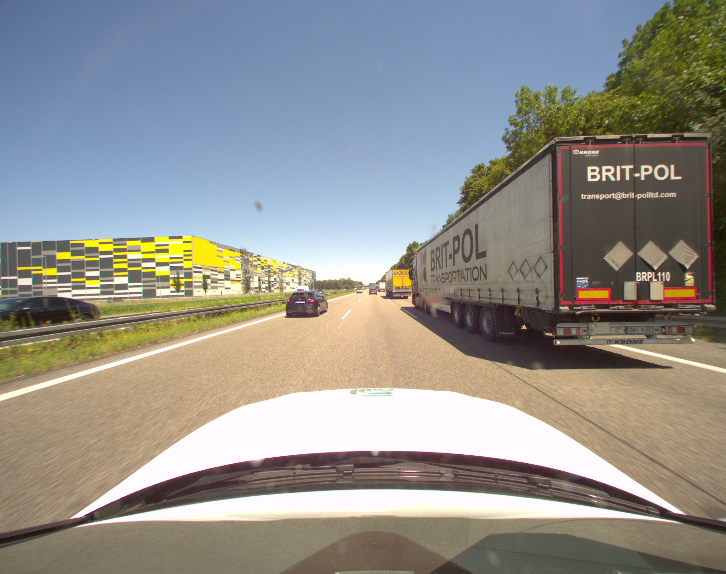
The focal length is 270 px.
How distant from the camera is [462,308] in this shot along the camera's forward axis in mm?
9628

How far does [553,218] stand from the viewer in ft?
15.3

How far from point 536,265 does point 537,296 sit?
1.87 ft

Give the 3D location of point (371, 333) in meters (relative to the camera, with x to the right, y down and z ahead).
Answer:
(0.10, 1.59, 9.20)

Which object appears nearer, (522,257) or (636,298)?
(636,298)

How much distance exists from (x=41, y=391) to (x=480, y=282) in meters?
9.09

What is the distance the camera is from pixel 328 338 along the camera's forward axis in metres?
8.41

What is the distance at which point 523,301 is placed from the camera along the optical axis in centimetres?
561

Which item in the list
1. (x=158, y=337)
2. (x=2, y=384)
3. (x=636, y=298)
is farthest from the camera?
(x=158, y=337)

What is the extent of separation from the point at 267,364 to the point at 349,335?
3558 mm

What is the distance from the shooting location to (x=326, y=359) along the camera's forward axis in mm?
5822

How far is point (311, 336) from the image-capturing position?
28.6 feet

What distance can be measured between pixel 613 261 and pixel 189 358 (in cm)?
788

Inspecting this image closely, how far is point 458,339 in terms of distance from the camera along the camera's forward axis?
25.7ft

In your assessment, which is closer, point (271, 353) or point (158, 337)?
point (271, 353)

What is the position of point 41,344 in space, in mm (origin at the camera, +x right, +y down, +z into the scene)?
(-9171, 1644, 7628)

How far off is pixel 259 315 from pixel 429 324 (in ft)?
32.7

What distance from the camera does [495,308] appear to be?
7.35 meters

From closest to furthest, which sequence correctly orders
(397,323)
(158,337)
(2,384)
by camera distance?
(2,384), (158,337), (397,323)

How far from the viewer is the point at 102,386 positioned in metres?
4.34

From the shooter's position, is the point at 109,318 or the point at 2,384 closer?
the point at 2,384

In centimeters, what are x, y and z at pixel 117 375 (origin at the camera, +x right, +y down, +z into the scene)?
(-459, 162, 498)

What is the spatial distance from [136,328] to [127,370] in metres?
5.50
